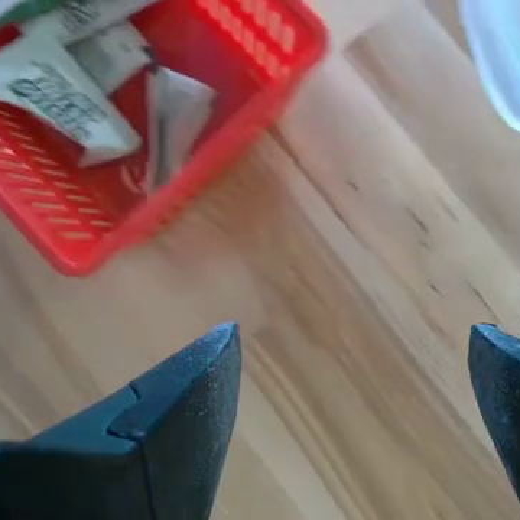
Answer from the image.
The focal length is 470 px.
* **end effector lateral offset to the packet at column 31, row 74 (cm):** 12.4 left
* **the packet at column 31, row 74 distance to camera (cm):** 18.6
* **fingertips → the basket at column 243, row 44 (cm):** 14.5
